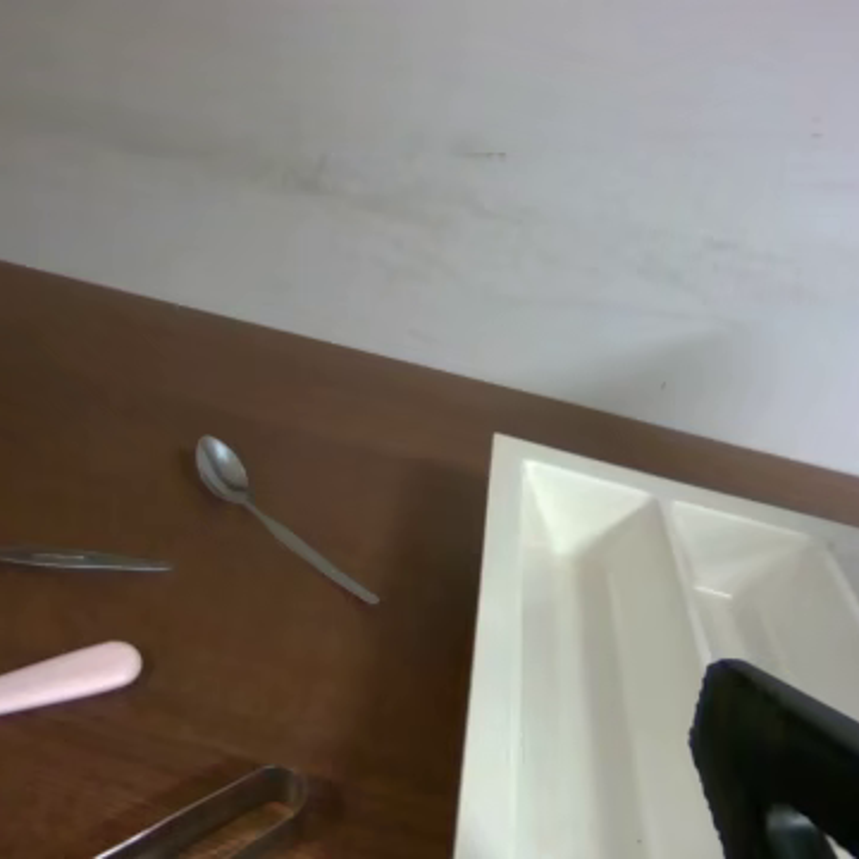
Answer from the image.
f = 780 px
Relative to my gripper, is the slim silver utensil at column 223, row 473 on the left or the right? Format: JSON
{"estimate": "left"}
how far away is the slim silver utensil at column 223, row 473 from the camera in this shot
(in centimetres) Format: JSON
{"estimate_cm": 43.1}
